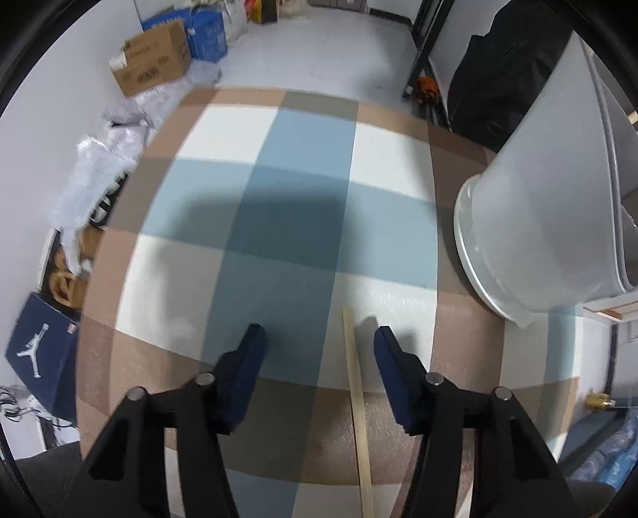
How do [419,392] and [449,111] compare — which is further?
[449,111]

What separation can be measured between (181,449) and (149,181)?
0.17 m

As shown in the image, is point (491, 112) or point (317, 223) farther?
point (491, 112)

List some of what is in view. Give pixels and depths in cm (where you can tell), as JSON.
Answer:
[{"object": "holder", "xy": [546, 207]}, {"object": "checkered tablecloth", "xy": [279, 207], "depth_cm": 13.8}]

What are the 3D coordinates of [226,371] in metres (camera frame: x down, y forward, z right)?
(0.036, 0.079, -0.033)

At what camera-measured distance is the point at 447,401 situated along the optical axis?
63mm

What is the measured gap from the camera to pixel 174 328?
115mm

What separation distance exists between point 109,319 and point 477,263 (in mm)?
223

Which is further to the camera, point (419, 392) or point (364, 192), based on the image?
point (364, 192)

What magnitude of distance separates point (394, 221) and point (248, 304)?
98 mm

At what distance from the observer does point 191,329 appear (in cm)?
11.6

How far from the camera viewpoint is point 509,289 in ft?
0.35

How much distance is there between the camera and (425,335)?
0.13 metres

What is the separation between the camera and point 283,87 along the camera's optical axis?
0.70 m

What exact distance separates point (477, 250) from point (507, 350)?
0.08m

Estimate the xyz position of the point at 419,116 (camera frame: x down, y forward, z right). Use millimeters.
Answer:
(-550, 688, 359)

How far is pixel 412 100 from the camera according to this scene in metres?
0.71

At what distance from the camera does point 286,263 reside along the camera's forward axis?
130 millimetres
